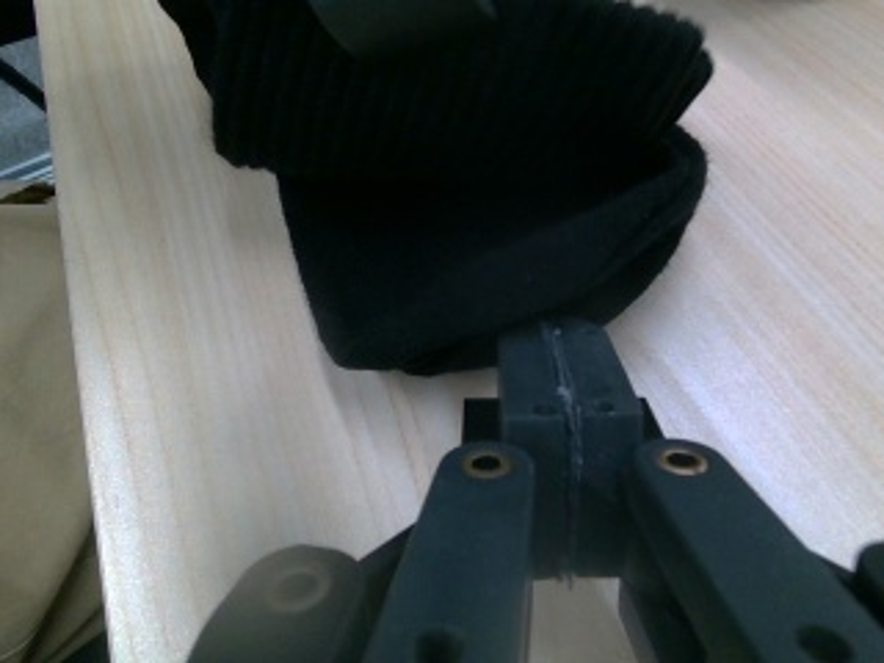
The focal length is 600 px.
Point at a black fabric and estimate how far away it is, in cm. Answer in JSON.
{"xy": [487, 164], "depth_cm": 11.0}
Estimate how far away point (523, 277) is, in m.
0.093
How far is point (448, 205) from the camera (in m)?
0.116
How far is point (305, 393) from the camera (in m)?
0.120
